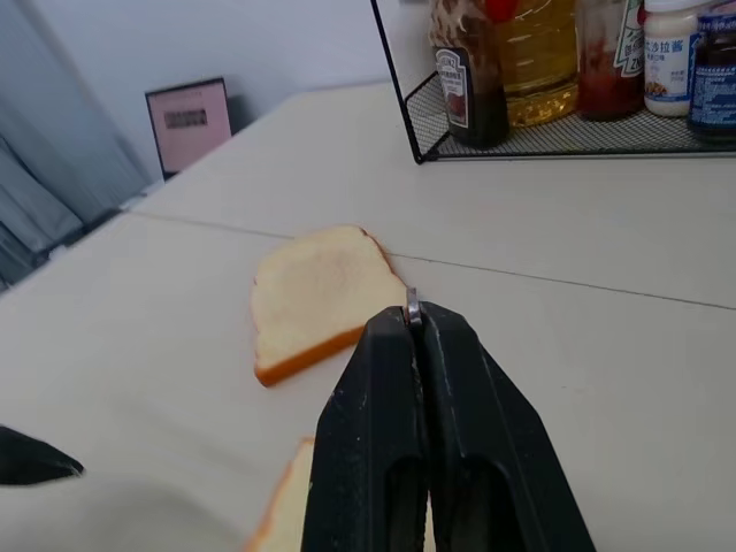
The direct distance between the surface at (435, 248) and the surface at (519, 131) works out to 18 centimetres.
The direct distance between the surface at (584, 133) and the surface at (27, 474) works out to 44 centimetres.
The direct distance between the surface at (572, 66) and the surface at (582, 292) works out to 25 centimetres.
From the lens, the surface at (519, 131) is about 43 centimetres away.
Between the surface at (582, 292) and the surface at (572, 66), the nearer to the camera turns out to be the surface at (582, 292).
